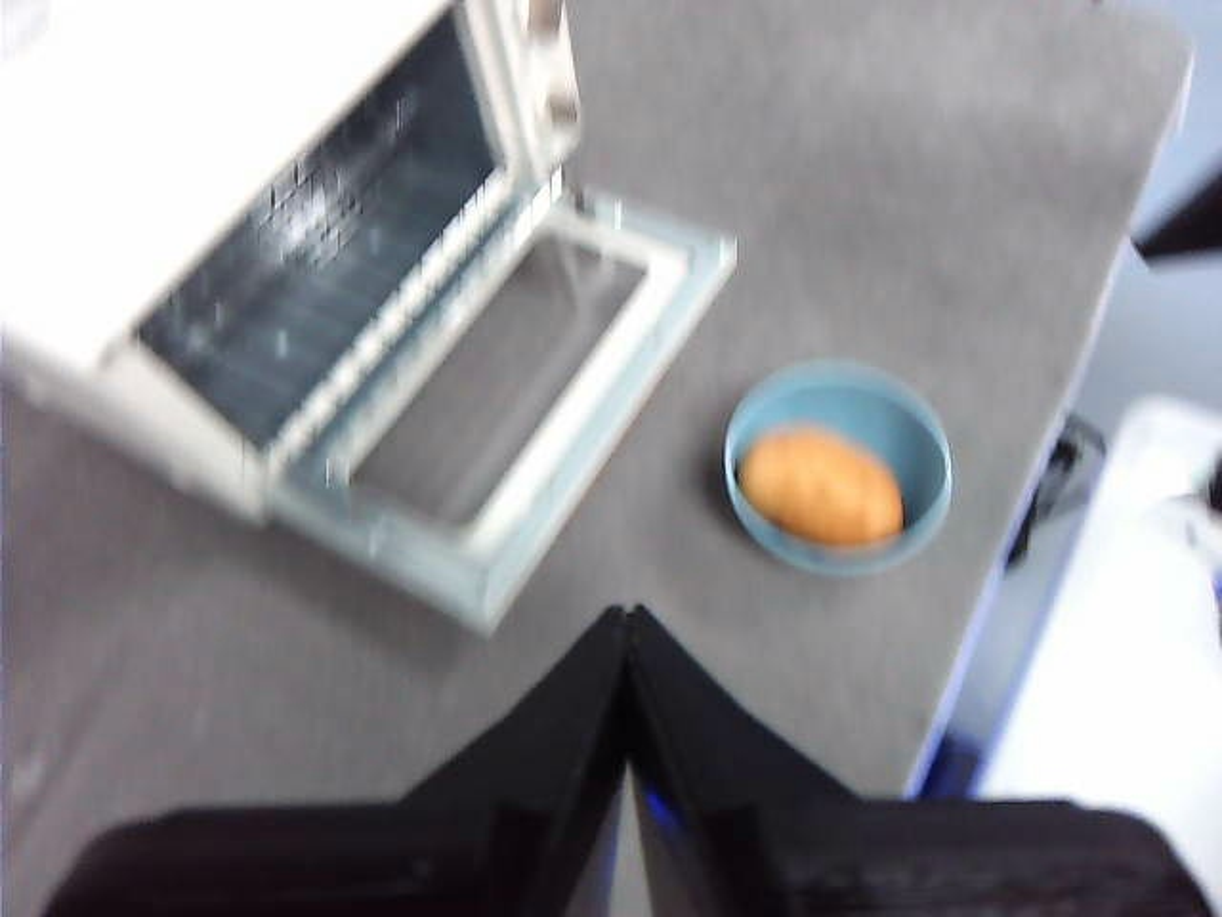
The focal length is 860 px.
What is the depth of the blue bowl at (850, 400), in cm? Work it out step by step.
Physical size ≈ 12.0 cm
Opposite edges: (724, 469), (949, 469)
Apparent size = 949 − 724 = 225 px
Distance = focal length × physical size / apparent size = 860 × 12.0 / 225 = 45.9 cm
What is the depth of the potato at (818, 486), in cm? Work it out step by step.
Physical size ≈ 9.1 cm
Opposite edges: (749, 449), (901, 530)
Apparent size = √((901 − 749)² + (530 − 449)²) = 172 px
Distance = focal length × physical size / apparent size = 860 × 9.1 / 172 = 45.5 cm
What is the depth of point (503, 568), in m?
0.468
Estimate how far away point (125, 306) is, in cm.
36.1
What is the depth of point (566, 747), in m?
0.088
